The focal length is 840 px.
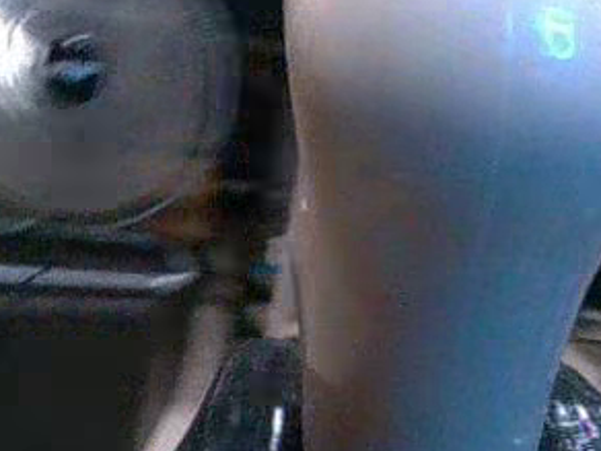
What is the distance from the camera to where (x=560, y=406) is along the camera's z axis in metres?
0.071

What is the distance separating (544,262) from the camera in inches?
2.29

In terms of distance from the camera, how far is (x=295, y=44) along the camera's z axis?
0.065 meters

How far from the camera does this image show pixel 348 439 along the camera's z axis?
0.062 m

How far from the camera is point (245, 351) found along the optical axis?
8.0cm

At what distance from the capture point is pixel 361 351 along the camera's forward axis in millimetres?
59

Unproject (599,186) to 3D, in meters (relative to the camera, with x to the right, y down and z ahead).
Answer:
(0.021, -0.003, 0.060)

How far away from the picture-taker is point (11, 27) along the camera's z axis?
1089 millimetres

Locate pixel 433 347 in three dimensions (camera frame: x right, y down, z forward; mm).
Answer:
(9, 8, 57)

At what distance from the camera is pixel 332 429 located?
6.3cm

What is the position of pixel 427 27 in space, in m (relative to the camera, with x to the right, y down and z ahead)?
(0.009, -0.014, 0.060)

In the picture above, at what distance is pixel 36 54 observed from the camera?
1.091 m
